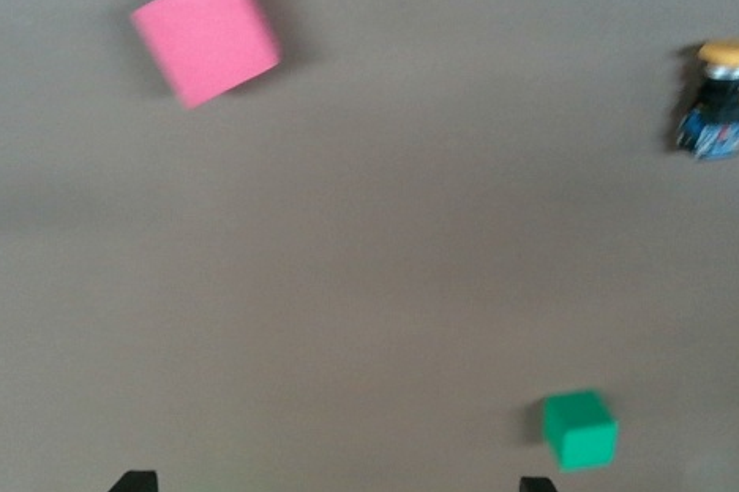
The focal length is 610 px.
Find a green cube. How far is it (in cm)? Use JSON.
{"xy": [581, 429], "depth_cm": 54.4}
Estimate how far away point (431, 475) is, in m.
0.62
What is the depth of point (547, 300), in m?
0.53
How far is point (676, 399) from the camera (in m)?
0.61
